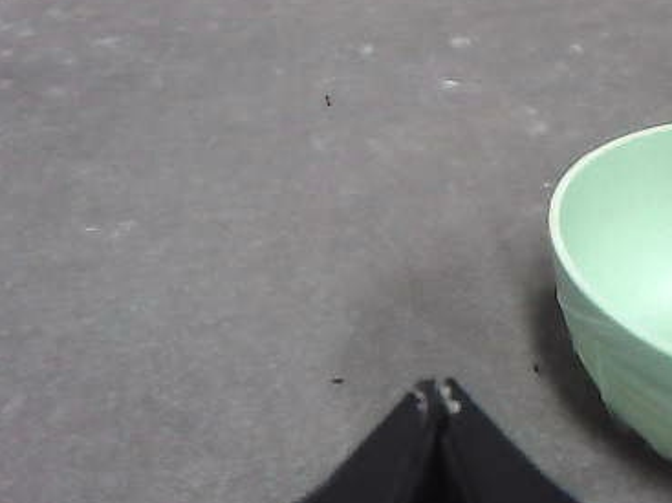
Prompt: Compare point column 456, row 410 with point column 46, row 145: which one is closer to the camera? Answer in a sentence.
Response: Point column 456, row 410 is closer to the camera.

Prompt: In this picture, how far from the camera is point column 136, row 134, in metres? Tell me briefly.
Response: Roughly 0.488m from the viewpoint.

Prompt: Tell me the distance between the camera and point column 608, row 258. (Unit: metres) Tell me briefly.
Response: Approximately 0.284m.

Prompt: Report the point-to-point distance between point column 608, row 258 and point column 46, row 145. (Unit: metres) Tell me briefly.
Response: Estimated: 0.329m.

